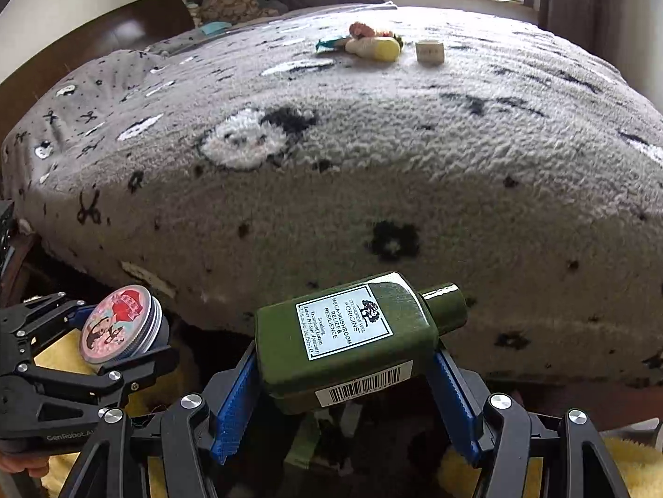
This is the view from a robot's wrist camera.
how wide the green lotion bottle is? (in centimeters) Answer: around 4.2 centimetres
How much distance separates the camera from the yellow-capped tube? (in centimeters) Answer: around 26.0 centimetres
Check which of the green lotion bottle and the blue wrapper is farther from the camera. Answer: the blue wrapper
Along the viewing direction, how far away is the small white jar? (in centimeters) Answer: around 24.3 centimetres
